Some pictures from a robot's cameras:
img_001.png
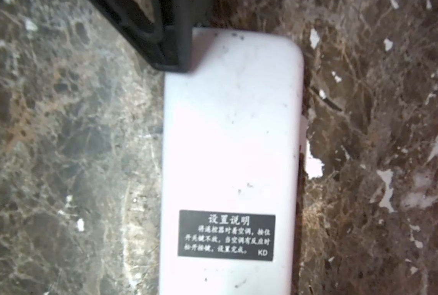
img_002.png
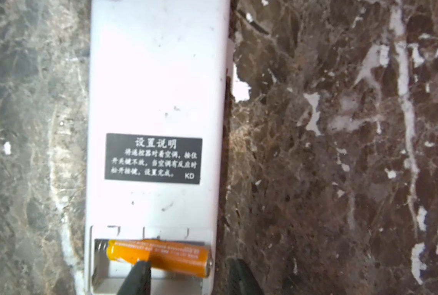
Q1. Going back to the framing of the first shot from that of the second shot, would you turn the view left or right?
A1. Left.

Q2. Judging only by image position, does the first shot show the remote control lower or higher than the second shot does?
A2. Lower.

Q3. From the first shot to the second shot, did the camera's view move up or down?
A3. Down.

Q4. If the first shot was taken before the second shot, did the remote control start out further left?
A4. No.

